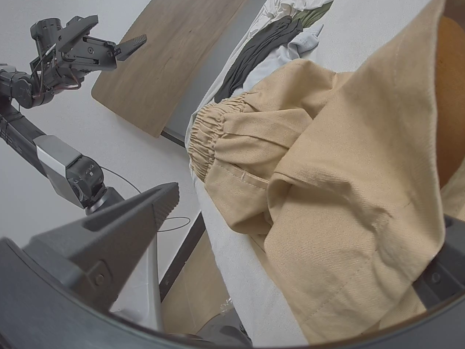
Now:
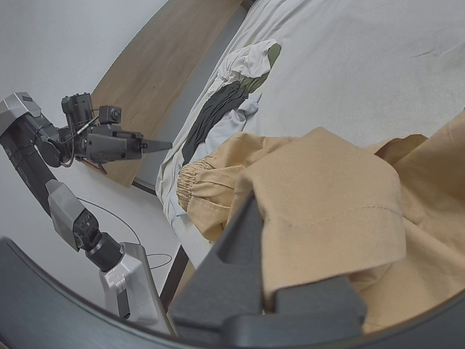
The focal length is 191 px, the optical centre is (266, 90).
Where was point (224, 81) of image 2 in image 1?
[271, 17]
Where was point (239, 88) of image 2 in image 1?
[291, 23]
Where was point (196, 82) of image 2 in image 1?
[237, 29]
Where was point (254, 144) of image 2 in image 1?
[320, 80]
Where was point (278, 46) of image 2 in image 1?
out of view
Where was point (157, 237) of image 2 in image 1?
[183, 191]
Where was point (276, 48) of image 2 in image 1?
out of view
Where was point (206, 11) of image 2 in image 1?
out of view
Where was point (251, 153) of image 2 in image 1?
[314, 94]
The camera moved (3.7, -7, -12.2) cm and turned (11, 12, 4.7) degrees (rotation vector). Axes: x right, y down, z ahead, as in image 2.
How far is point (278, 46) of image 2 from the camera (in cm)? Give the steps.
In image 1: out of view, so can't triangulate
Estimated depth ~ 58.0 cm
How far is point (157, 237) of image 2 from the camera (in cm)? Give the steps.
In image 1: (183, 191)
Lens distortion: too large to triangulate
Estimated depth ~ 82.4 cm
